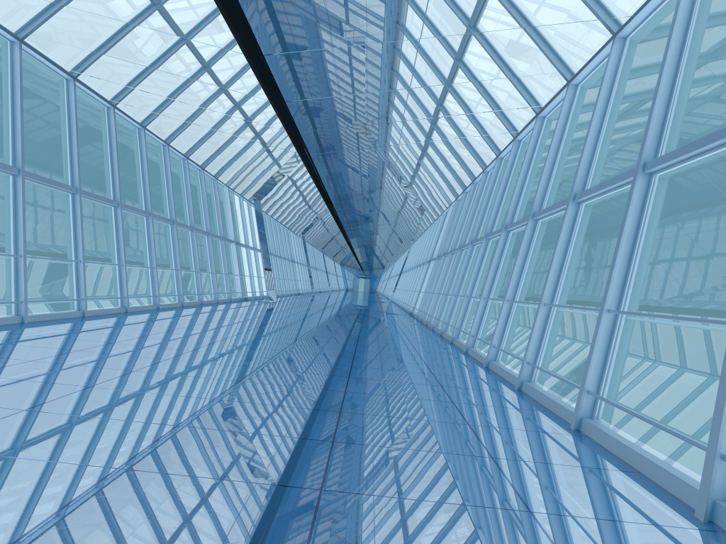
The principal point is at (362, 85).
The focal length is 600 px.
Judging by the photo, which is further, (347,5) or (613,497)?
(347,5)

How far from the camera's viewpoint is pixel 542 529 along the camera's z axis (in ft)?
8.76

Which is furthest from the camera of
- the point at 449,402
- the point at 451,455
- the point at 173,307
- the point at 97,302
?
the point at 97,302

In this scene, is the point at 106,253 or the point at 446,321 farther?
the point at 106,253

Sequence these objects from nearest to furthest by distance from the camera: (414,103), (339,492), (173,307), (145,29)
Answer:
(339,492)
(145,29)
(414,103)
(173,307)

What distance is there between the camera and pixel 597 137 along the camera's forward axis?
7.69 metres

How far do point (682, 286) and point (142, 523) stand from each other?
109 ft

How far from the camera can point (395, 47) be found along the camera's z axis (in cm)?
768

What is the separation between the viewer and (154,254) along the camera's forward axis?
15.0 metres

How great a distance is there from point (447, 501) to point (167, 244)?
31.0m

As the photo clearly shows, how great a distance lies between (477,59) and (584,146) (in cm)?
184

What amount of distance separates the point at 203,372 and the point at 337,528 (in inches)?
155

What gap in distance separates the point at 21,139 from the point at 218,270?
27.4 m

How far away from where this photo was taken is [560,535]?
261 centimetres

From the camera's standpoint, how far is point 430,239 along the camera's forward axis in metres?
25.2

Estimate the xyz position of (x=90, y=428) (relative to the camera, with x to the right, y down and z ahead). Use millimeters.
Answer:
(-1641, 2072, 3614)

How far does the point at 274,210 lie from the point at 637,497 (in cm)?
2879

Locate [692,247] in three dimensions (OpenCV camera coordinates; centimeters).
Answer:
(1724, 851, 3143)

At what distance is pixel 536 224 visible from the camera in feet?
30.5

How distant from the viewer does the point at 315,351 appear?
8680mm

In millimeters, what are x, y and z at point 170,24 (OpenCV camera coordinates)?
(-2301, -726, 7175)

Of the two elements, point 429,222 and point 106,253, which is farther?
point 106,253

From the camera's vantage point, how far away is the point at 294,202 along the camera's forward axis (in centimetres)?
2359
